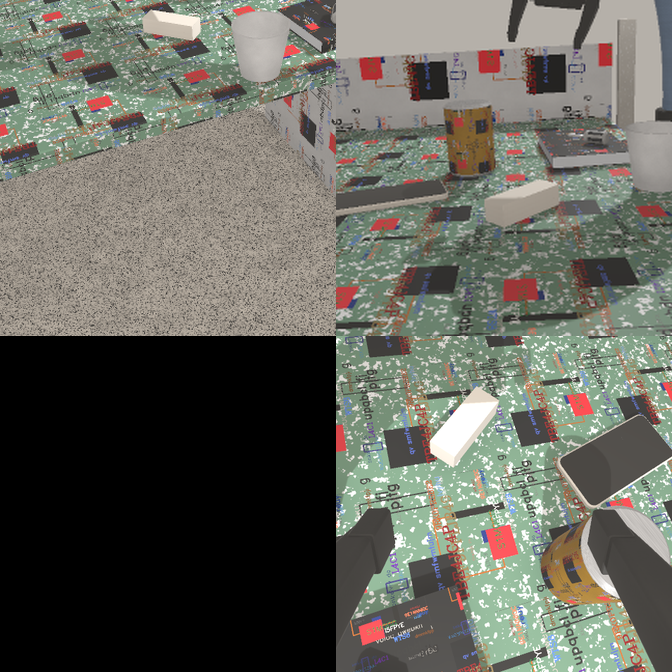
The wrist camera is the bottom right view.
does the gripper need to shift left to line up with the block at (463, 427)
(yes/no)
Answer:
Yes
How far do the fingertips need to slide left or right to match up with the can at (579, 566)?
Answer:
Right by 7 cm
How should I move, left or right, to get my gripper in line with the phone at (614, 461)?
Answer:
Right
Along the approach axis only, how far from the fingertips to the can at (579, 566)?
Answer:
8 cm
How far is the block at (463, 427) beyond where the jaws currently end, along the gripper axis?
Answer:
23 cm
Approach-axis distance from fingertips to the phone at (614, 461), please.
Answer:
25 cm
